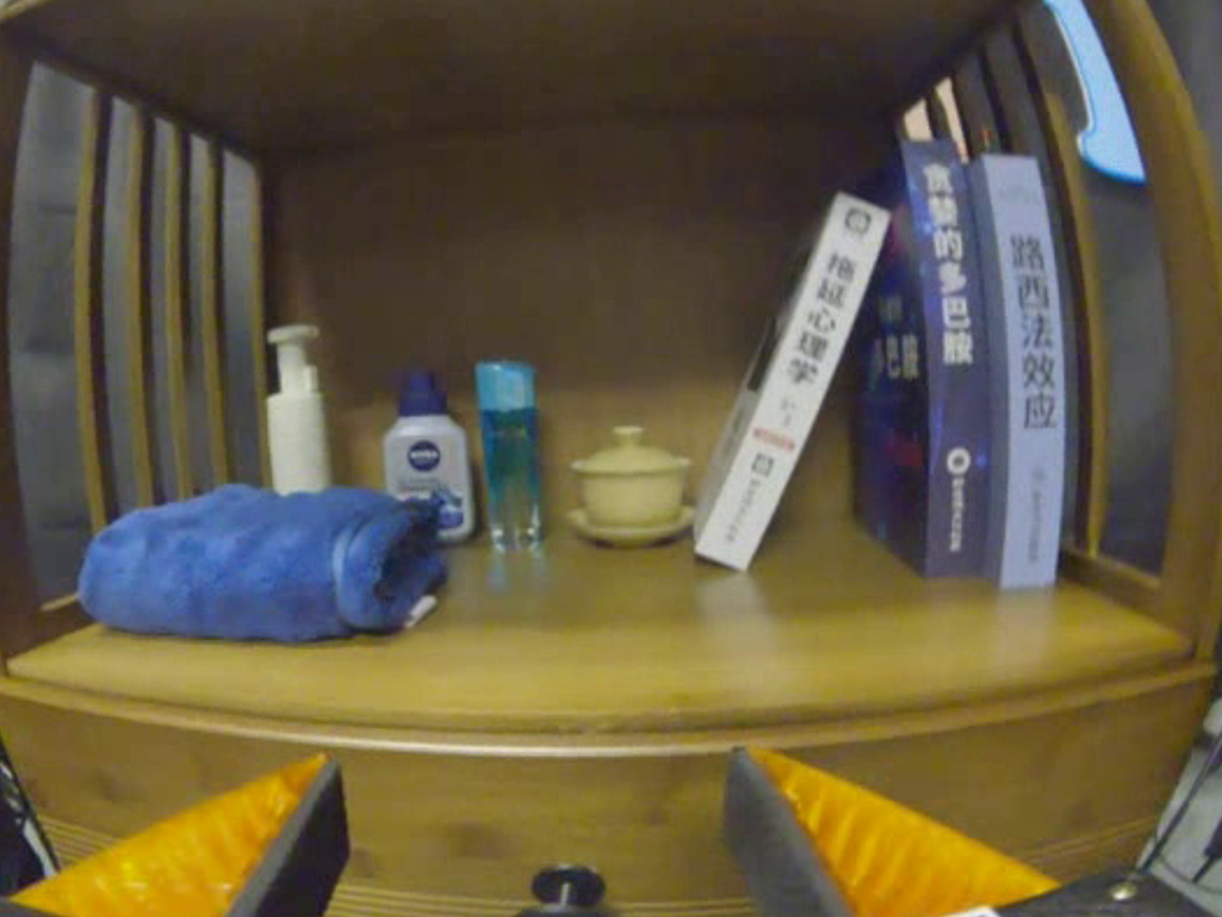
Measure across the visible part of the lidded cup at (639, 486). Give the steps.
Actual span ≈ 7.3 cm
Edge pixels: (576, 486), (690, 486)
Apparent span = 690 - 576 = 114 px
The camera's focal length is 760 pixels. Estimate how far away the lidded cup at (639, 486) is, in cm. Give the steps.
Depth = focal length * actual span / apparent span = 760 * 7.3 / 114 = 48.7 cm
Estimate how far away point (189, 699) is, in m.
0.274
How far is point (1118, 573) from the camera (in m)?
0.283
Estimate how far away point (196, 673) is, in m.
0.295
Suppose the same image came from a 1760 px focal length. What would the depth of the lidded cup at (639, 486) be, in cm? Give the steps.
Depth = focal length * actual span / apparent span = 1760 * 7.3 / 114 = 112.7 cm
